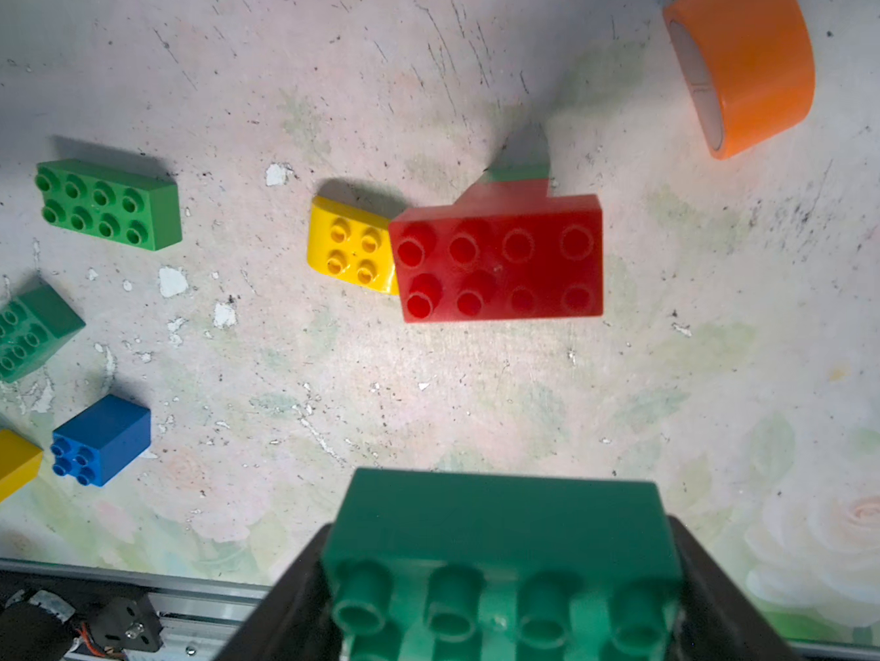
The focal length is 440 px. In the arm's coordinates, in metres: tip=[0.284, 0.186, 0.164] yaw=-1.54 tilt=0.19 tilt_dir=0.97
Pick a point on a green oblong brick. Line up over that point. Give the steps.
Green oblong brick: pixel (501, 525)
Where the gripper would land: (491, 538)
Error right in the picture ≈ 0.003 m
Error up in the picture ≈ 0.013 m
Picture right, in the arm's axes = (cos(yaw), sin(yaw)) = (cos(-1.54), sin(-1.54)) = (0.031, -1.000)
Picture up, in the arm's axes = (-sin(yaw), cos(yaw)) = (1.000, 0.031)
Move = error right * picture right + error up * picture up = 0.003 * (0.031, -1.000) + 0.013 * (1.000, 0.031) = (0.013, -0.003) m
Goal = tip + move = (0.284, 0.186) + (0.013, -0.003) = (0.297, 0.183) m
Distance to move = sqrt(0.013^2 + (-0.003)^2) = 0.013 m
Lined up already (within 0.02 m)? 0.013 < 0.02, so yes
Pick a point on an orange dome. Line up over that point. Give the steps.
Orange dome: pixel (738, 54)
Where the gripper would land: (491, 538)
Error right in the picture ≈ 0.070 m
Error up in the picture ≈ 0.098 m
Picture right, in the arm's axes = (cos(yaw), sin(yaw)) = (cos(-1.54), sin(-1.54)) = (0.031, -1.000)
Picture up, in the arm's axes = (-sin(yaw), cos(yaw)) = (1.000, 0.031)
Move = error right * picture right + error up * picture up = 0.070 * (0.031, -1.000) + 0.098 * (1.000, 0.031) = (0.100, -0.067) m
Goal = tip + move = (0.284, 0.186) + (0.100, -0.067) = (0.384, 0.119) m
Distance to move = sqrt(0.100^2 + (-0.067)^2) = 0.120 m
Lined up already (within 0.02 m)? 0.120 >= 0.02, so no
